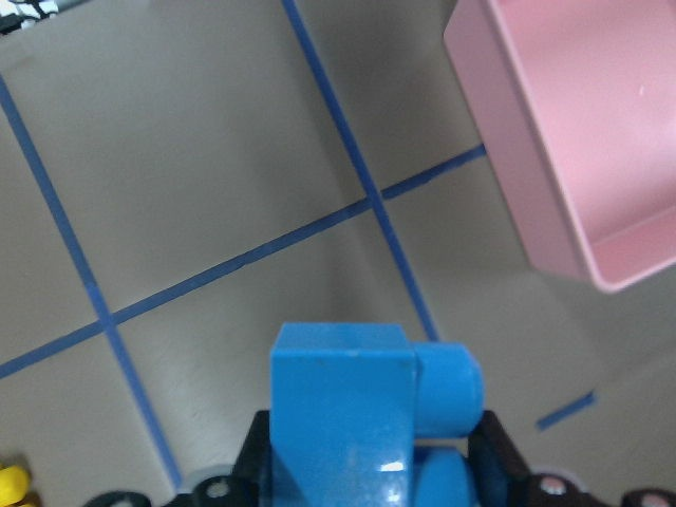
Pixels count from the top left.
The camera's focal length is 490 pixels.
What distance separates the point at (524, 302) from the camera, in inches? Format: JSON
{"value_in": 17.1}
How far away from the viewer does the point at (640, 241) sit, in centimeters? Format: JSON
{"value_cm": 39.6}
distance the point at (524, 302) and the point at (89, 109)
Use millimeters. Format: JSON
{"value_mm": 403}
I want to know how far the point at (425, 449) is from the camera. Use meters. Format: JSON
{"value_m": 0.143}
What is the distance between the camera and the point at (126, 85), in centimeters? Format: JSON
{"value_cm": 40.1}
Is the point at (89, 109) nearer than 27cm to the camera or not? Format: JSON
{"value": false}
